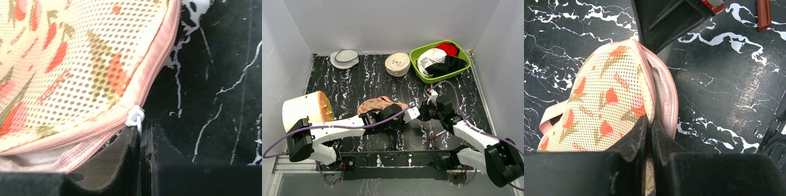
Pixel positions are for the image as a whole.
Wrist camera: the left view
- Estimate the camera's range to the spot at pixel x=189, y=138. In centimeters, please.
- around 21.7 cm
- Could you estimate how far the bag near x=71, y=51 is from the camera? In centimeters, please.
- around 15.7 cm
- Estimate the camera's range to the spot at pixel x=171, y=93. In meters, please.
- around 0.229 m
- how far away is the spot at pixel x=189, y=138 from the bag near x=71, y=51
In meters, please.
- around 0.114 m
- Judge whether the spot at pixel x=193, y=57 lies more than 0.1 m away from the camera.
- yes
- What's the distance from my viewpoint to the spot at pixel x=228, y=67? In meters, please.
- around 0.198 m
